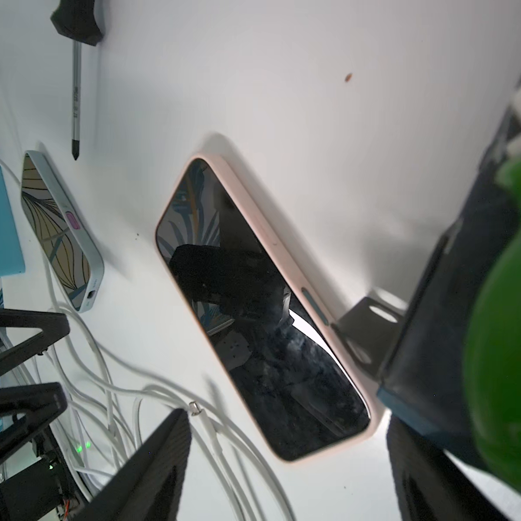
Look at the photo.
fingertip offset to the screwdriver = left by 13 cm / up by 12 cm / forward by 16 cm
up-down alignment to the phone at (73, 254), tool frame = down by 3 cm
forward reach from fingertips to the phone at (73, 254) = 17 cm
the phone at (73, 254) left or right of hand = left
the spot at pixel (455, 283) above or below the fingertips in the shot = above
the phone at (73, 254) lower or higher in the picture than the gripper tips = higher
